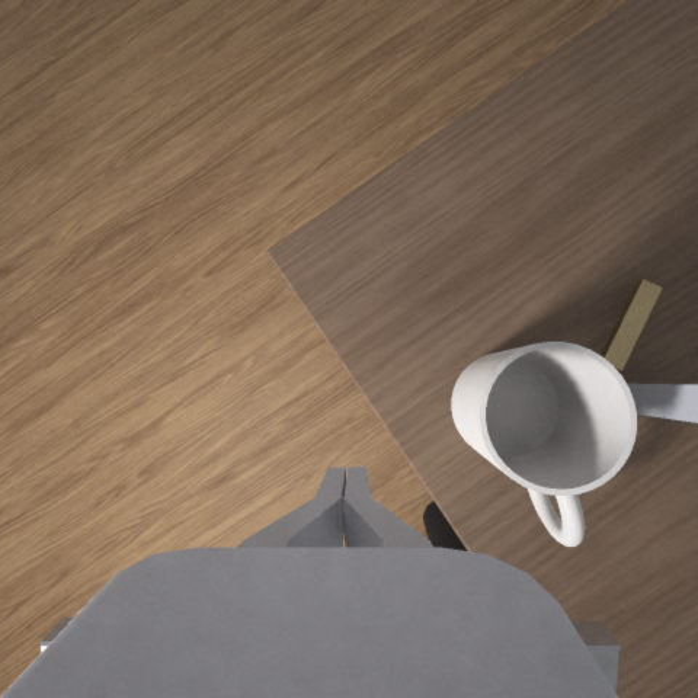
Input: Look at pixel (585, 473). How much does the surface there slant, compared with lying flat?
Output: 90 deg
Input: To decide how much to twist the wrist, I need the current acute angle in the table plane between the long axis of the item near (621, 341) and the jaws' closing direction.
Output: 62 deg
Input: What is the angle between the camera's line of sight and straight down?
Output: 7 deg
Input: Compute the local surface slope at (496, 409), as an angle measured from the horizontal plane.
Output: 0 deg
